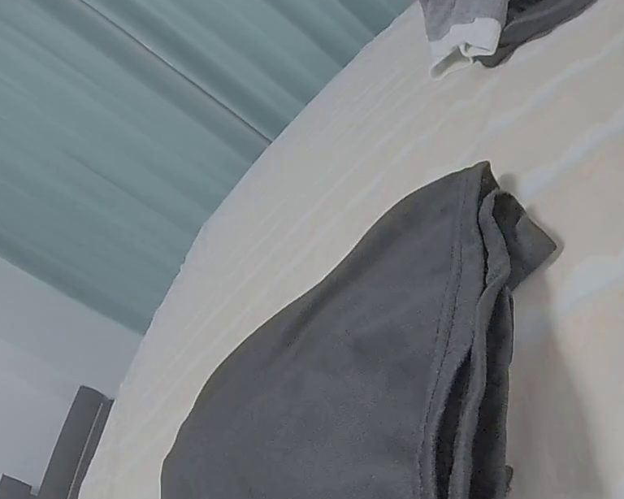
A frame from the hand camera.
point (270,350) range from camera	27.1 cm.
point (330,55) range from camera	161.9 cm.
point (431,3) range from camera	41.9 cm.
point (328,58) range from camera	162.5 cm.
point (399,189) range from camera	30.7 cm.
